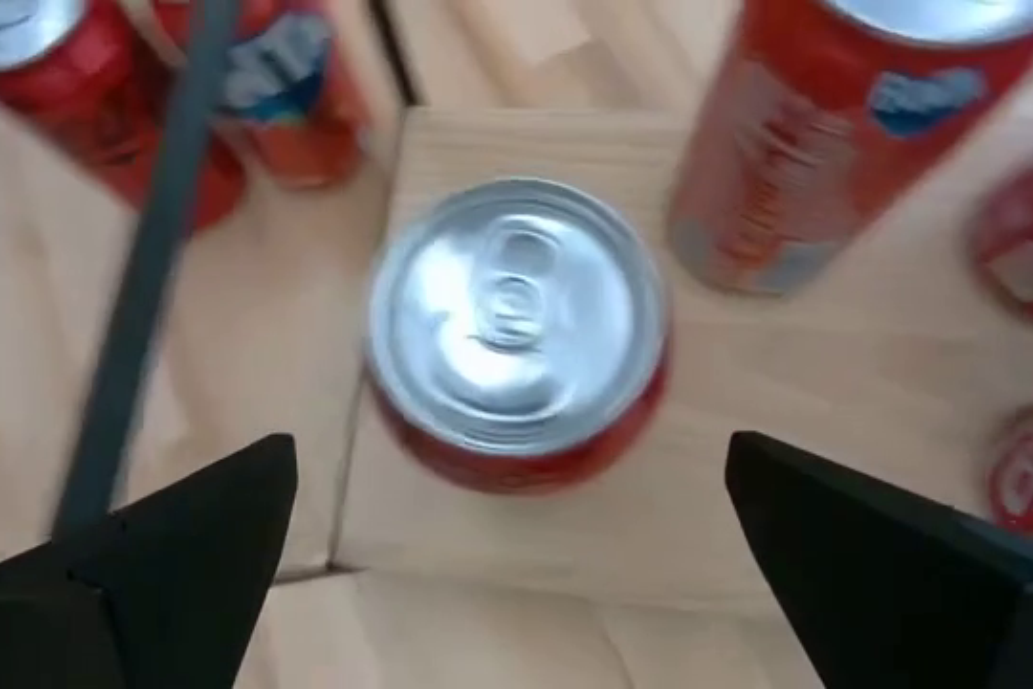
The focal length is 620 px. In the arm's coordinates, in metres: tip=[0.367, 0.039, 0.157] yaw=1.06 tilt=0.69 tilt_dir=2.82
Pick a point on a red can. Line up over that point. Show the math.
Red can: at (1032, 477)
Spot straight below the gripper: (519, 452)
Error right in the image ≈ 0.145 m
Error up in the image ≈ 0.003 m
Image right, in the arm's axes = (cos(yaw), sin(yaw)) = (cos(1.06), sin(1.06)) = (0.489, 0.872)
Image up, in the arm's axes = (-sin(yaw), cos(yaw)) = (-0.872, 0.489)
Move = error right × image right + error up × image up = 0.145 × (0.489, 0.872) + 0.003 × (-0.872, 0.489) = (0.068, 0.128) m
New position = tip + move = (0.367, 0.039) + (0.068, 0.128) = (0.435, 0.167) m
Length of the move = √(0.068² + 0.128²) = 0.145 m
Lined up before the move (within 0.02 m)? 0.145 ≥ 0.02, so no
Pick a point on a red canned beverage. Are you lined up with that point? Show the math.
Red canned beverage: at (71, 69)
Spot straight below the gripper: (519, 452)
Error right in the image ≈ -0.160 m
Error up in the image ≈ 0.149 m
Image right, in the arm's axes = (cos(yaw), sin(yaw)) = (cos(1.06), sin(1.06)) = (0.489, 0.872)
Image up, in the arm's axes = (-sin(yaw), cos(yaw)) = (-0.872, 0.489)
Move = error right × image right + error up × image up = -0.160 × (0.489, 0.872) + 0.149 × (-0.872, 0.489) = (-0.208, -0.067) m
New position = tip + move = (0.367, 0.039) + (-0.208, -0.067) = (0.159, -0.028) m
Length of the move = √((-0.208)² + (-0.067)²) = 0.219 m
Lined up (within 0.02 m)? 0.219 ≥ 0.02, so no
